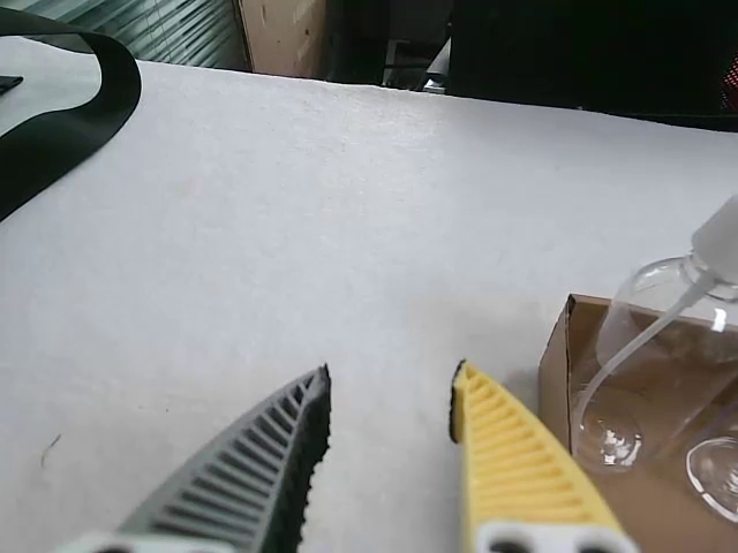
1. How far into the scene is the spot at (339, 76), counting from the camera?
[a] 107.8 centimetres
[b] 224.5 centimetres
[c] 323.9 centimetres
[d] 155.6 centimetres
d
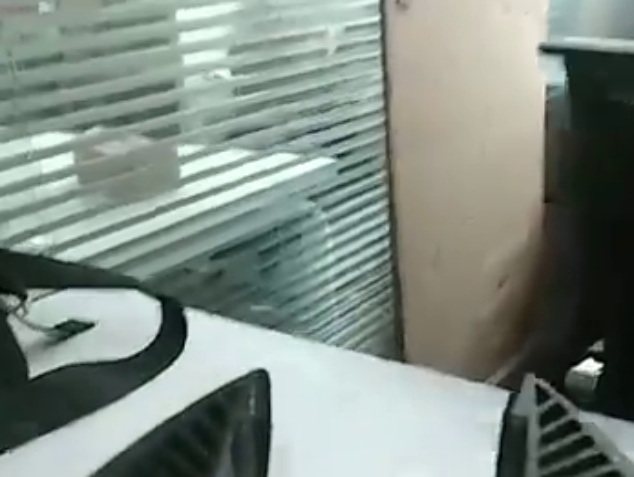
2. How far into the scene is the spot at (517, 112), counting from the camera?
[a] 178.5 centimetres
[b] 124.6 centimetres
b
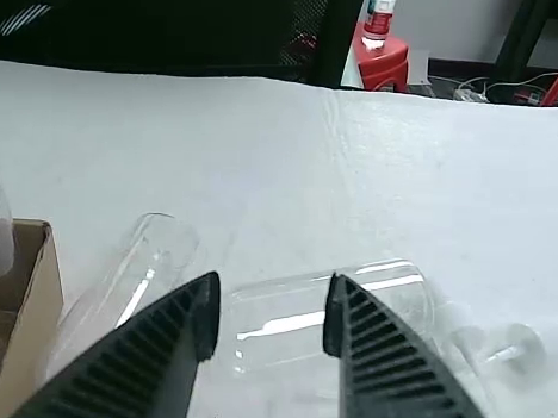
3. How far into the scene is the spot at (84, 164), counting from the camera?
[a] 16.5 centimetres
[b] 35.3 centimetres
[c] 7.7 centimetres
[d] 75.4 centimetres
b
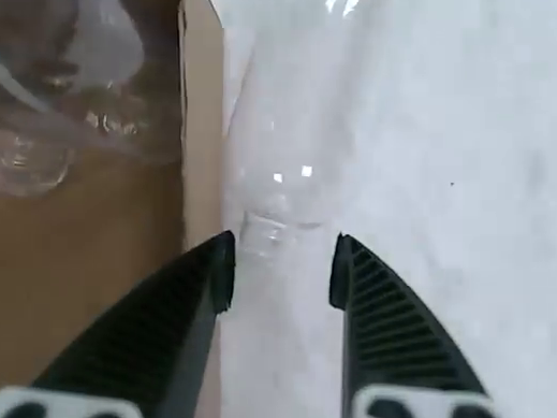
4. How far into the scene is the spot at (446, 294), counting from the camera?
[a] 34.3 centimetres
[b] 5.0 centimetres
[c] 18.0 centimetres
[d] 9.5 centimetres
c
